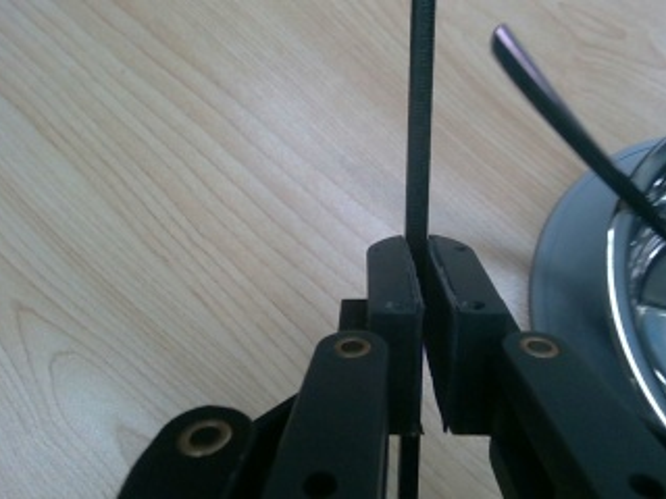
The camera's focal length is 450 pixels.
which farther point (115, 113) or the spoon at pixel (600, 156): point (115, 113)
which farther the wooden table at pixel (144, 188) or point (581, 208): wooden table at pixel (144, 188)
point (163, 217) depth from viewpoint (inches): 8
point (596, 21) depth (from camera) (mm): 213
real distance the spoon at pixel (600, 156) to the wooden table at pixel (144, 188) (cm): 19
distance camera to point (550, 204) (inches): 7
